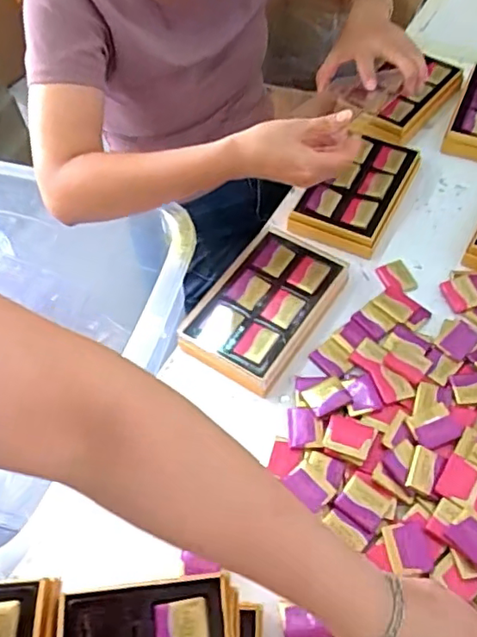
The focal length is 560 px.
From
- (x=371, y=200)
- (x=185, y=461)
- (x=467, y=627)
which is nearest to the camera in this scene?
(x=185, y=461)

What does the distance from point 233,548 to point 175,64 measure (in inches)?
23.09

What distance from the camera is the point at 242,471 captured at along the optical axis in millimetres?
312

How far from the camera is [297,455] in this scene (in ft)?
1.69

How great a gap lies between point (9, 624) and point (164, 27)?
63.2 cm

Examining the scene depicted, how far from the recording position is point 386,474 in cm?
48.2

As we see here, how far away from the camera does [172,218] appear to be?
28.31 inches

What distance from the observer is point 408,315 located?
1.911 ft

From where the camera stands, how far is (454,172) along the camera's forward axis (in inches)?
27.81

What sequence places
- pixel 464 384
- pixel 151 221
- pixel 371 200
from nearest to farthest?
pixel 464 384 < pixel 371 200 < pixel 151 221

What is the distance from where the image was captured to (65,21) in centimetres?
59.5

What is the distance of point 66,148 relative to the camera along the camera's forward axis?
0.63 meters

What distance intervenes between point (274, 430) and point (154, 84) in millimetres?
457

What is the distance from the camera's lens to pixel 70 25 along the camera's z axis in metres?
0.60

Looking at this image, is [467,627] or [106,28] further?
[106,28]

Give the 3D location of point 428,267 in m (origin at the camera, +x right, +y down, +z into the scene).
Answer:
(0.214, -0.057, 0.626)

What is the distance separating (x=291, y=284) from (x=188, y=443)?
0.33 meters

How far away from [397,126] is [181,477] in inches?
23.41

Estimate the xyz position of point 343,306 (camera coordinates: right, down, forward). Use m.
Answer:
(0.113, -0.013, 0.598)

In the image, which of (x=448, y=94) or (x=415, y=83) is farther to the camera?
(x=448, y=94)

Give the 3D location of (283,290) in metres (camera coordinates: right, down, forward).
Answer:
(0.047, -0.028, 0.580)

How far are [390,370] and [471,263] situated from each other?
17.2 centimetres
